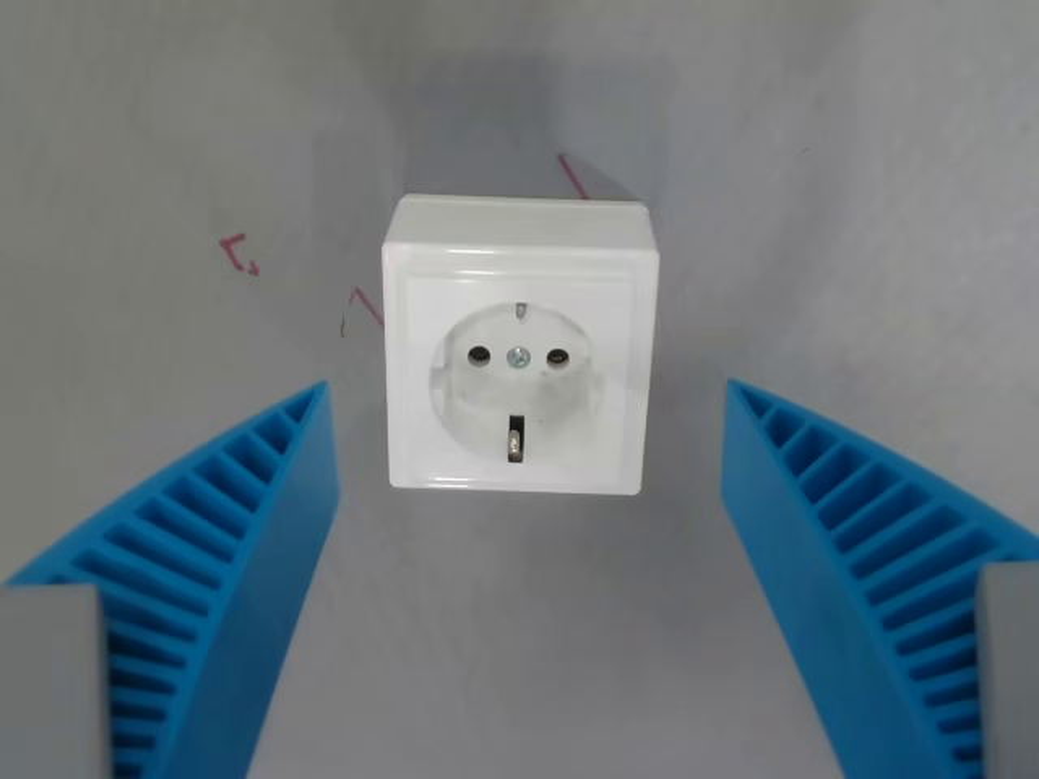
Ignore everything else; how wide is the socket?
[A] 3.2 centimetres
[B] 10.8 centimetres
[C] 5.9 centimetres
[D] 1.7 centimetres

C

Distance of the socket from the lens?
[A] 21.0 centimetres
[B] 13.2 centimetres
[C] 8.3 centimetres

A

